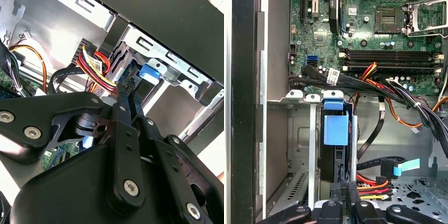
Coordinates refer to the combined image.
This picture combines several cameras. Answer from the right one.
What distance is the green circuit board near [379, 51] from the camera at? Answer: 29.4 centimeters
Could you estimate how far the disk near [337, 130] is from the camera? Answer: 16.2 centimeters
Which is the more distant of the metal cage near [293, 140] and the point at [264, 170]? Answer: The metal cage near [293, 140]
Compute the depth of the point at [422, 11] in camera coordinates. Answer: 29.6 centimeters
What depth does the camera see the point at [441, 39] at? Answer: 29.6 centimeters
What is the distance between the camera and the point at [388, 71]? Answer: 28.9 centimeters
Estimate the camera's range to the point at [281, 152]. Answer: 27.1 centimeters
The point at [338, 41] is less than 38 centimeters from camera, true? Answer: Yes
